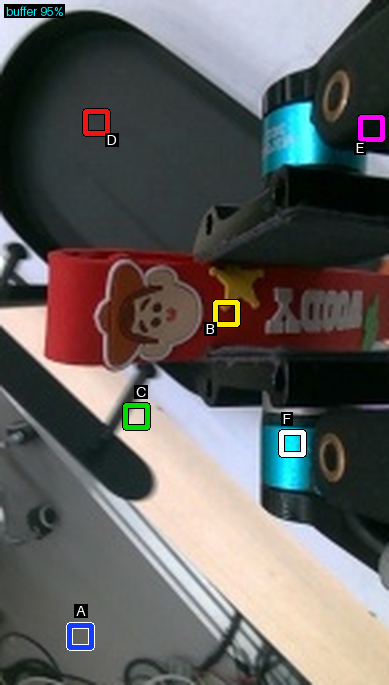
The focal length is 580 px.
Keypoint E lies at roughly 67 millimeters from the camera.
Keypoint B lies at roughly 101 millimeters from the camera.
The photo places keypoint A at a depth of 1297 millimeters.
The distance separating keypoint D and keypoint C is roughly 206 millimeters.
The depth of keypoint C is 425 millimeters.
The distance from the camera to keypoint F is 85 millimeters.
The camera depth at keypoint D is 396 millimeters.
